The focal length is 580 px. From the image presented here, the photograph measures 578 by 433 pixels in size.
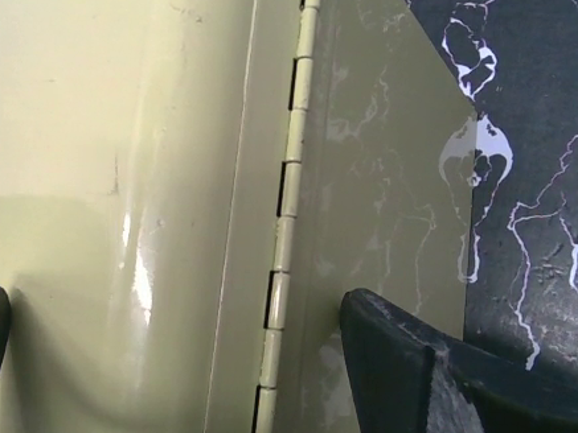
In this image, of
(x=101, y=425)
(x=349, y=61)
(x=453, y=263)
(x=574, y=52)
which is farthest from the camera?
(x=574, y=52)

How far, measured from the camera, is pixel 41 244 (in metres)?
0.132

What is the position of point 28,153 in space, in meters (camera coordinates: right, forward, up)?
(-0.070, 0.146, 0.017)

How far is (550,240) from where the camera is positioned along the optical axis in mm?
267

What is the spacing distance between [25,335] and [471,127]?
0.701ft

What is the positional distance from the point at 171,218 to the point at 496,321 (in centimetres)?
20.1

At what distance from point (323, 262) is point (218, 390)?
46 millimetres

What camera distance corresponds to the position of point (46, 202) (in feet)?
0.442

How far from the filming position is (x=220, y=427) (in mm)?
112

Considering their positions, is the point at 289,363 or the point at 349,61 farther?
the point at 349,61

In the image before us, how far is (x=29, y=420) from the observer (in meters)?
0.122

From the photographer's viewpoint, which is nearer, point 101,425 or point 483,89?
point 101,425

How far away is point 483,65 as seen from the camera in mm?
297

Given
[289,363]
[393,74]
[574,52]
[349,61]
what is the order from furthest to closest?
1. [574,52]
2. [393,74]
3. [349,61]
4. [289,363]

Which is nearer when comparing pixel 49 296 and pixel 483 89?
pixel 49 296

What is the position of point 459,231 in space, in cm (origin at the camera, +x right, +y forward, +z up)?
(7.1, 25.7, -0.7)

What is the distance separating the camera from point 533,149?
0.913ft

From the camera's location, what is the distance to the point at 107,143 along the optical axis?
122 mm

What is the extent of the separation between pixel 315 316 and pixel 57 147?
0.076 m

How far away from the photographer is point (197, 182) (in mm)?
114

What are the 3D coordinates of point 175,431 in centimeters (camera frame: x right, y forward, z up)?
(-2.1, 10.5, -4.0)

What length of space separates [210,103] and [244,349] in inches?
2.02

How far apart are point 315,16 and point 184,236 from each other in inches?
2.56
